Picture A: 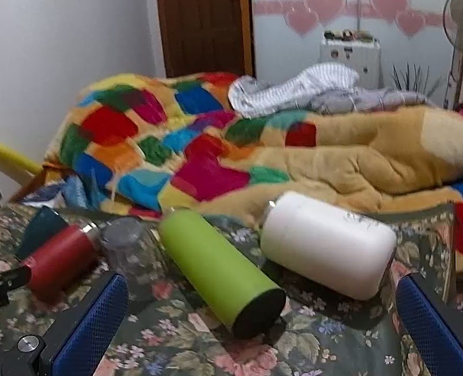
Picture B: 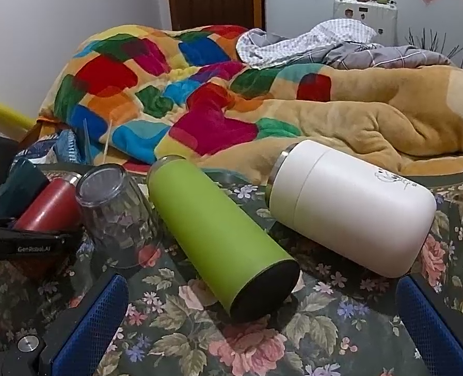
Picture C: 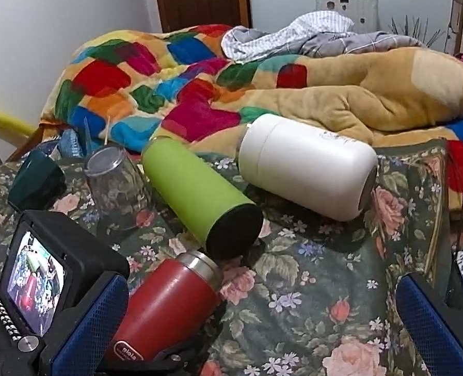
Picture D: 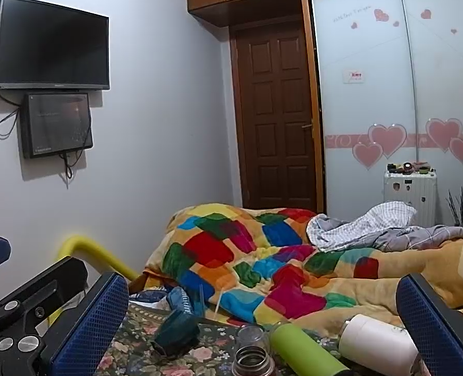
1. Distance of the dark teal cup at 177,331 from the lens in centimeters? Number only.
57.1
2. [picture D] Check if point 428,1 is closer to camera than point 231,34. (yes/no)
yes
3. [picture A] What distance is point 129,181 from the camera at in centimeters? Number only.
70.5
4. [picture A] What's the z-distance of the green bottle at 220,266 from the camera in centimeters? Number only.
30.7
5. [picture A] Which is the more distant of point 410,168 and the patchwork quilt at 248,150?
patchwork quilt at 248,150
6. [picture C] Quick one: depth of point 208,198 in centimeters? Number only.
29.5
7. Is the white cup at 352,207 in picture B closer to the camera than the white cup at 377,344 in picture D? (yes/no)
yes
